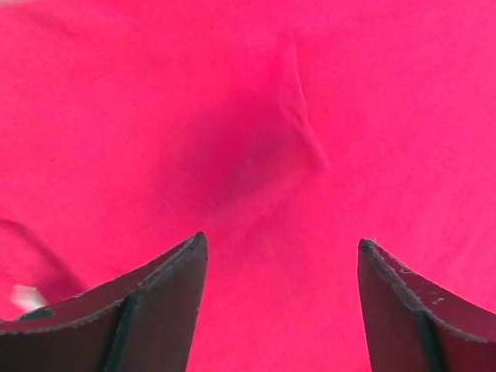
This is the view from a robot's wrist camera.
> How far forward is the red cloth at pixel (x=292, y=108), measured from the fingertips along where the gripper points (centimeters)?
13.4cm
